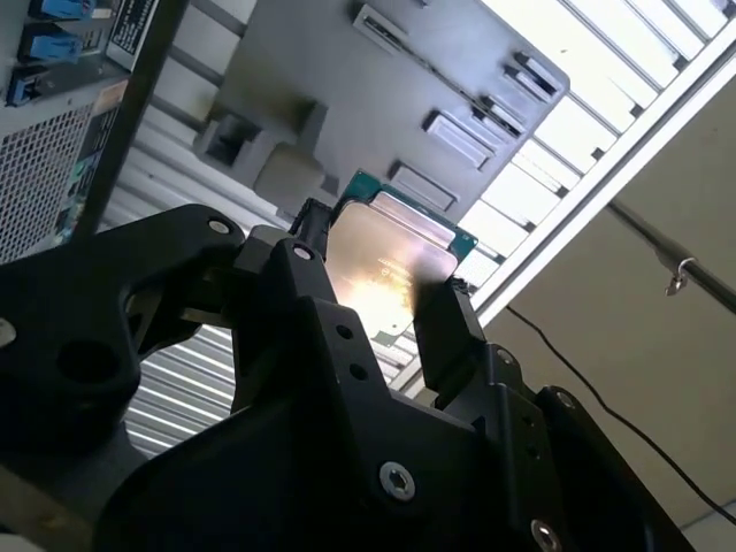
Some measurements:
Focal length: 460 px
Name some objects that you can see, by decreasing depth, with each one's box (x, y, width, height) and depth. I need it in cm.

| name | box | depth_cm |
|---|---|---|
| black metal rod | [607, 201, 129, 114] | 53.8 |
| black metal rod | [72, 0, 118, 240] | 29.9 |

